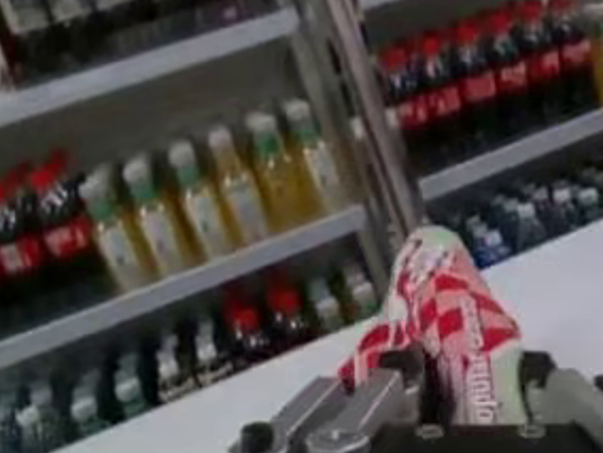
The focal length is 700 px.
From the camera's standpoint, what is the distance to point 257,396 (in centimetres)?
49.2

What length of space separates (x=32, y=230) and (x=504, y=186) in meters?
0.920

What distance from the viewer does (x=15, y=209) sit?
1.207 metres

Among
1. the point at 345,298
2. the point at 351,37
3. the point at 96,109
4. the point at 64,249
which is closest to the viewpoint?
the point at 351,37

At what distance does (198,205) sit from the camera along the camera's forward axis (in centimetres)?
122.4

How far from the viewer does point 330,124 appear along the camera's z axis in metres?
1.211

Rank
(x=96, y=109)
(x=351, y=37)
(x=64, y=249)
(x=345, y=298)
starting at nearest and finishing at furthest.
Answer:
(x=351, y=37), (x=64, y=249), (x=345, y=298), (x=96, y=109)

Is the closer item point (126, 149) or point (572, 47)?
point (572, 47)

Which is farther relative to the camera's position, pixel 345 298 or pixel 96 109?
pixel 96 109

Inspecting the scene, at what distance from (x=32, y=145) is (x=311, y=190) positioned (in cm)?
59.3

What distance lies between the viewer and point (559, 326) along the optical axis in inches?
16.73

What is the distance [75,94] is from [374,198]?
50.5 cm

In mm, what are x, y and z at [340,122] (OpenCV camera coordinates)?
(70, -175, 1177)

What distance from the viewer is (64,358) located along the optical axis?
1456mm

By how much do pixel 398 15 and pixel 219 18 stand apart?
1.535ft

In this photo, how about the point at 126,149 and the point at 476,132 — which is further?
the point at 126,149

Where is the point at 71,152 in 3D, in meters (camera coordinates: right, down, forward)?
(-0.448, -0.151, 1.489)

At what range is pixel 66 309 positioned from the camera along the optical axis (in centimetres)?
122.4

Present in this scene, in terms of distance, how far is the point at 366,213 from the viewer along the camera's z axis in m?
1.229

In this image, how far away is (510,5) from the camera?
4.861 feet

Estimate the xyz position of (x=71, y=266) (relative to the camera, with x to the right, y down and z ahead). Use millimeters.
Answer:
(-365, 63, 1225)

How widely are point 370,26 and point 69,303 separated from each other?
31.44 inches

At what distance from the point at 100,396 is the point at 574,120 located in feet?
3.257
